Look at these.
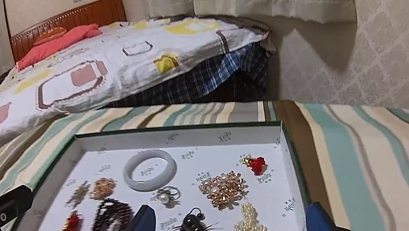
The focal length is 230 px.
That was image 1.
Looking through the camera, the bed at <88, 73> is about 63.6 cm away.
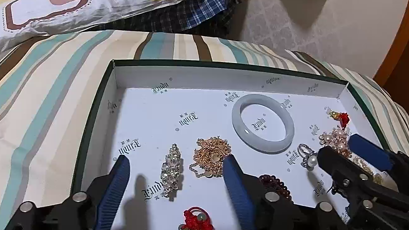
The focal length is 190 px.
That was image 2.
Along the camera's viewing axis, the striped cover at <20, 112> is 16.3 cm out.
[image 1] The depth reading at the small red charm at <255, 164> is 26.2 cm.
